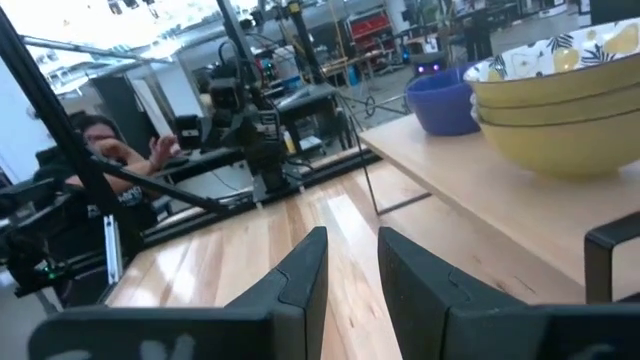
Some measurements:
For a straight-on approach to the bowl at (438, 93), shift the end effector 11.6 centimeters to the right and 2.2 centimeters up.
Depth-wise, along the approach, the bowl at (438, 93) lies in front of the fingers by 26.5 centimeters.
